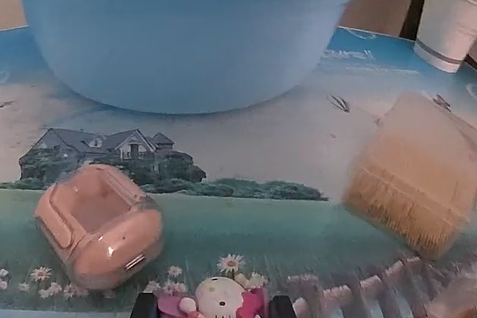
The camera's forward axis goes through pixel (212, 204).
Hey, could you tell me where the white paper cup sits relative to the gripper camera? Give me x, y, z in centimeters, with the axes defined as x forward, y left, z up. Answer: [27.2, -22.0, 17.7]
